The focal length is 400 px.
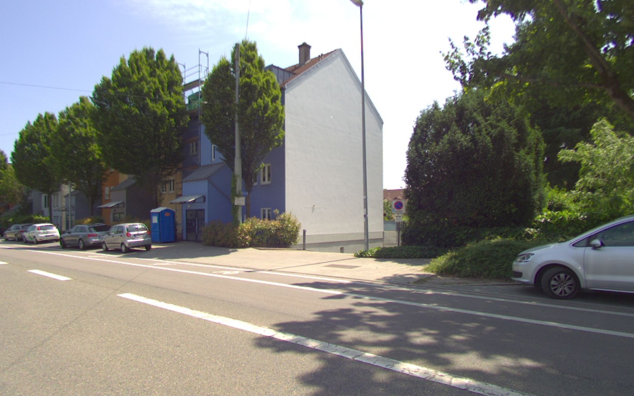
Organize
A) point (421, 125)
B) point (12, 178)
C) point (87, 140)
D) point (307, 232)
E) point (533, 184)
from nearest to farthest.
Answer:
point (533, 184), point (421, 125), point (307, 232), point (87, 140), point (12, 178)

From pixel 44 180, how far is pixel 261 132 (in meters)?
32.1

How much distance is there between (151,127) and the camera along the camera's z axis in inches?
1011

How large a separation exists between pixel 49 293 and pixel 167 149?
20363mm

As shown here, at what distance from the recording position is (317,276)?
11.6m

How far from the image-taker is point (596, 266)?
7.60 metres

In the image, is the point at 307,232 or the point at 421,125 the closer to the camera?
the point at 421,125

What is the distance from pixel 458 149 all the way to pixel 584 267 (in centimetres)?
769

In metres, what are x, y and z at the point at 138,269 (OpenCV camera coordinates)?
(-5.88, 2.27, 12.66)

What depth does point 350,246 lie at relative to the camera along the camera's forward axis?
28779mm

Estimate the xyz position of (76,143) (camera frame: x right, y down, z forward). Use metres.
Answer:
(-20.80, -4.59, 33.38)

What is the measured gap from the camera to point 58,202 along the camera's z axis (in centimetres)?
4656

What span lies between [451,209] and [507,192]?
6.66ft

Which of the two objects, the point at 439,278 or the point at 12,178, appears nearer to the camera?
the point at 439,278

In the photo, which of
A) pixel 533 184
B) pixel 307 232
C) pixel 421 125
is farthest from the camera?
pixel 307 232

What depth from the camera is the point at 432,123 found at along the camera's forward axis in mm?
16637

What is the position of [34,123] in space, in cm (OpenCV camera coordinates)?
(-3029, -780, 4128)

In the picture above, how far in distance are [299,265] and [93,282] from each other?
6769 millimetres

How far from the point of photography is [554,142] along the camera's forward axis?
25.7 metres

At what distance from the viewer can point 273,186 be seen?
24314mm

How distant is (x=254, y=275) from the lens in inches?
444

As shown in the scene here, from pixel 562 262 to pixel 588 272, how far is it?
43cm

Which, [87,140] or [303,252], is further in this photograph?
[87,140]
